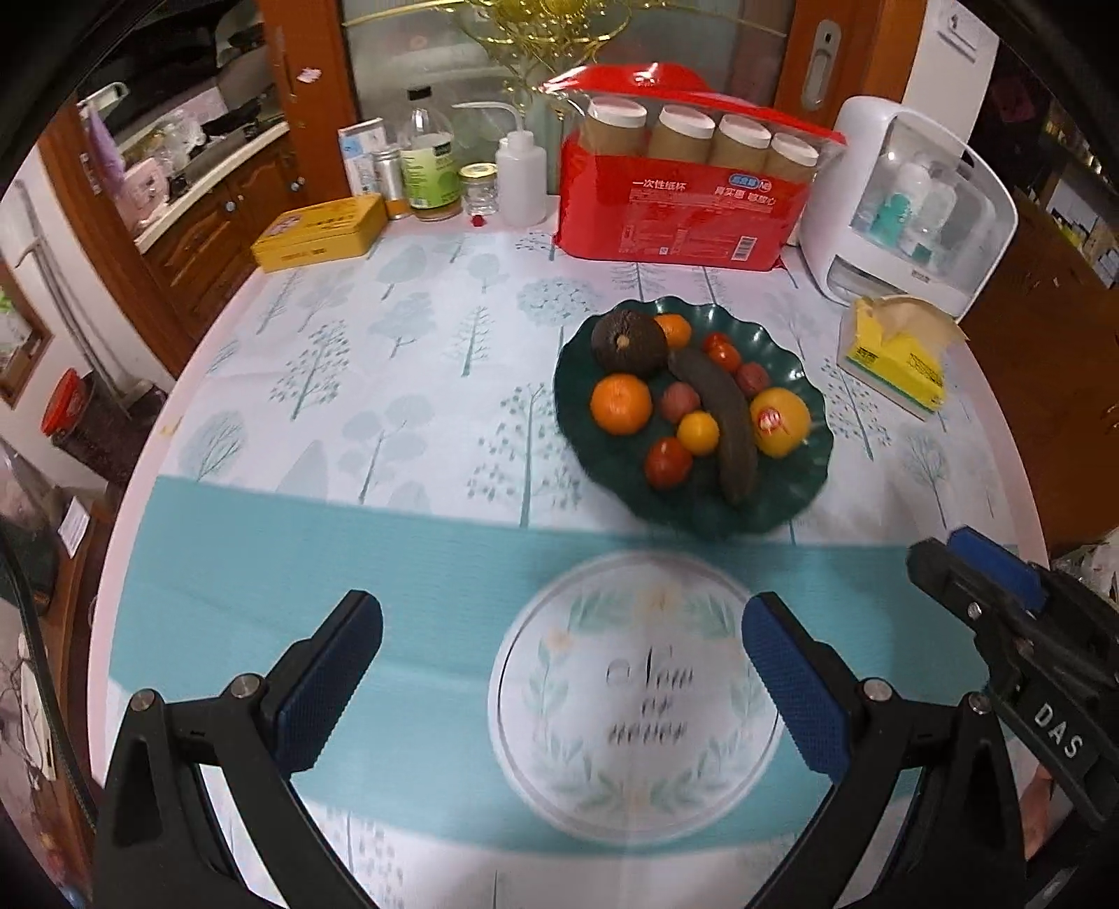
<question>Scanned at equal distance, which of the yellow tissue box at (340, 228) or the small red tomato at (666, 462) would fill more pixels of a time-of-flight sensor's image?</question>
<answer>The yellow tissue box</answer>
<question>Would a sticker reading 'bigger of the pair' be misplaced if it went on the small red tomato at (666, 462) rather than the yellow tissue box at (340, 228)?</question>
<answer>Yes</answer>
